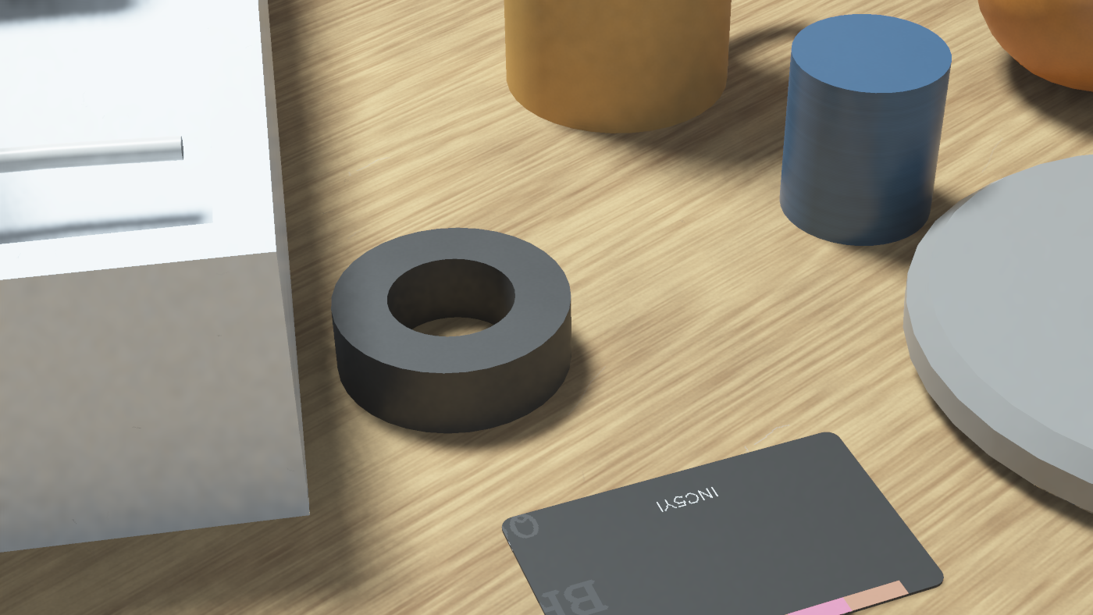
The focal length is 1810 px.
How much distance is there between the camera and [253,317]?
1.250ft

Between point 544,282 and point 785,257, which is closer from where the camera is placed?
point 544,282

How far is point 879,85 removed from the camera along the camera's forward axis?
0.472 m

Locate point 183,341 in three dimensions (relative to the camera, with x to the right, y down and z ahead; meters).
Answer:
(-0.076, 0.007, 0.382)

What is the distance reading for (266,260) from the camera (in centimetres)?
37.3

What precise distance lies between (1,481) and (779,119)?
26.3cm

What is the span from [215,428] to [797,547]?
0.434 ft

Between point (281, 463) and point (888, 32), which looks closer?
point (281, 463)

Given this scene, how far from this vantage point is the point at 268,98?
0.463m

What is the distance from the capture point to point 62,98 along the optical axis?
561 millimetres

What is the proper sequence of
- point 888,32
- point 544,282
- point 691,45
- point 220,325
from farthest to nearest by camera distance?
point 691,45 > point 888,32 > point 544,282 > point 220,325

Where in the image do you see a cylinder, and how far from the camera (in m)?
[863,128], 0.476 m

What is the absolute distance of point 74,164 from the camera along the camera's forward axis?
49.7 cm

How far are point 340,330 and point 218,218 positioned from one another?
0.067 metres

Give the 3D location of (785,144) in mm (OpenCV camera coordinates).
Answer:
(66, -45, 503)

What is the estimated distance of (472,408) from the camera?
0.435m

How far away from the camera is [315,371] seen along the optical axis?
18.07 inches

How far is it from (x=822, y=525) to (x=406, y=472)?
98 mm
